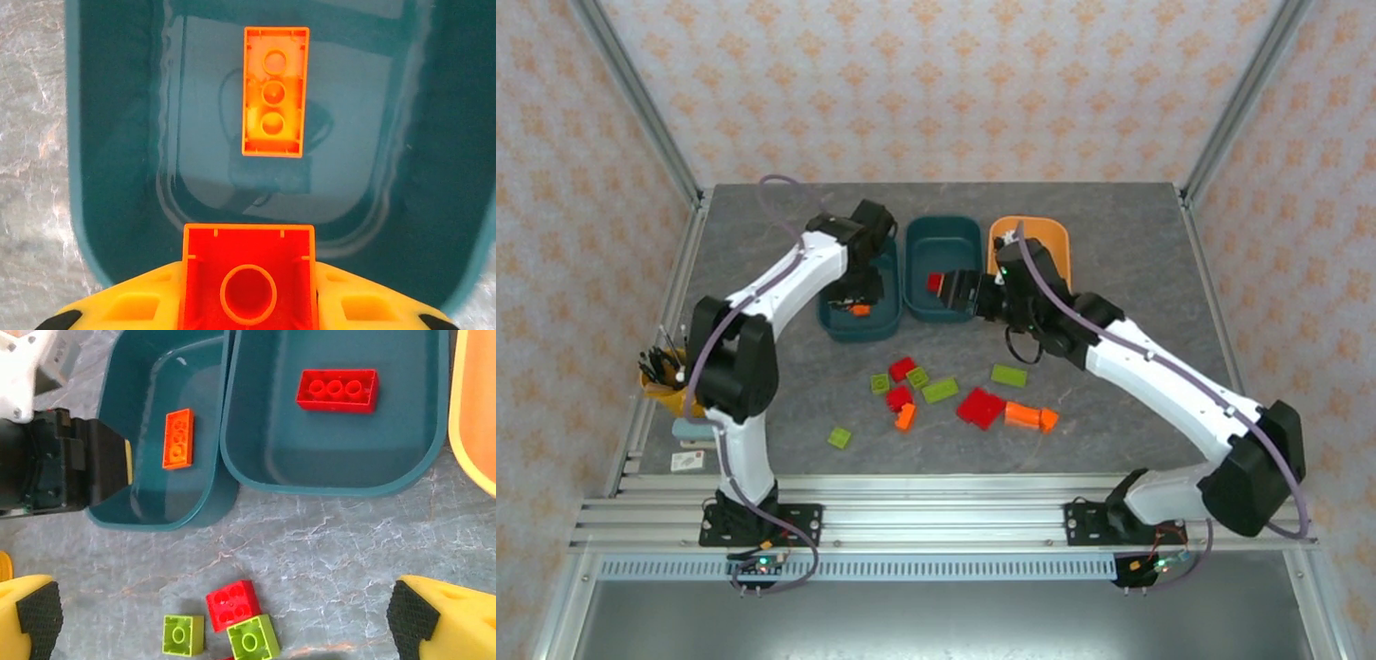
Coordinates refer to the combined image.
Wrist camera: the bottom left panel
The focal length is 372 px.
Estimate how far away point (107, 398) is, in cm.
41.9
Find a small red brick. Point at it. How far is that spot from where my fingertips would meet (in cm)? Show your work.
Where the fingertips would meet: pixel (224, 592), depth ~ 9.3 cm
Small red brick: pixel (233, 603), depth ~ 31.2 cm
Ahead = object depth - fingertip depth = 31.2 - 9.3 = 21.9 cm
Right of the fingertips ~ 0.9 cm
Down from the fingertips ~ 9.2 cm
Distance = sqrt(ahead**2 + right**2 + down**2) = sqrt(21.9**2 + 0.9**2 + 9.2**2) = 23.8 cm
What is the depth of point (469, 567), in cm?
25.0
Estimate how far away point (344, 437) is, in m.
0.320
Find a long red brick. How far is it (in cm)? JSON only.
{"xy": [338, 390], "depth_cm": 32.0}
